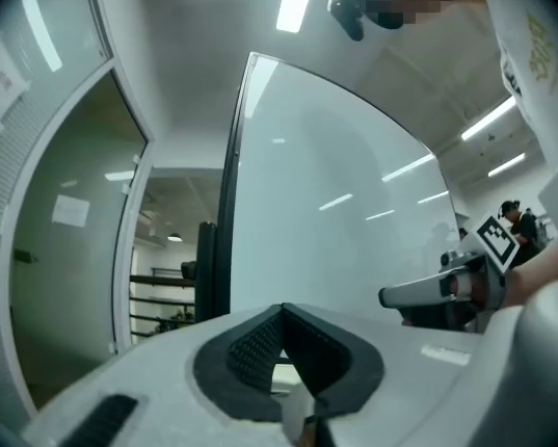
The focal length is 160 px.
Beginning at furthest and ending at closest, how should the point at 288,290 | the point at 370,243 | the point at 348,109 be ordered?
the point at 348,109 > the point at 370,243 > the point at 288,290

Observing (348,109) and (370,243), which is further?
(348,109)

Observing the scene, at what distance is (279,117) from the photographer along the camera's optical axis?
28.3cm

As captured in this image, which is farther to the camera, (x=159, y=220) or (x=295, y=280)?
(x=159, y=220)

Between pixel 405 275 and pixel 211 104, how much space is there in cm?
261.4

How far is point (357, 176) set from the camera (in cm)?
31.7

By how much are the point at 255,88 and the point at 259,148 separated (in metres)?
0.18

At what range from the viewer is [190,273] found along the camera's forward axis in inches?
6.28

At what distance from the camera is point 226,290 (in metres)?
0.17

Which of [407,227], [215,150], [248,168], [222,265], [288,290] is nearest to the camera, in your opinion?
[222,265]

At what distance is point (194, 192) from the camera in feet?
11.07

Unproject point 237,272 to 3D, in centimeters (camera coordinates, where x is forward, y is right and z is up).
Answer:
(18.3, -5.1, -6.0)

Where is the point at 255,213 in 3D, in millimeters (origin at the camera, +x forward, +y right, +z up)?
(212, -33, 14)

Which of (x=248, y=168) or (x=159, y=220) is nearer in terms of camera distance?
(x=248, y=168)

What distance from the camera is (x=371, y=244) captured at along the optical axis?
279 millimetres

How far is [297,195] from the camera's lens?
0.802 ft

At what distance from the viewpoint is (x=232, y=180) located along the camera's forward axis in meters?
0.21

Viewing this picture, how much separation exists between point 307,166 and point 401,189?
1.071ft

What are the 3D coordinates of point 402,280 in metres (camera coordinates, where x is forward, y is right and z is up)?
(0.294, 0.285, -0.127)

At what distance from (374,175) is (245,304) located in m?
0.39

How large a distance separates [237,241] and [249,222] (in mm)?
30

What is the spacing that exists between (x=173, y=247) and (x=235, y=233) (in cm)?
459.0

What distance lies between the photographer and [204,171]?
1609 millimetres
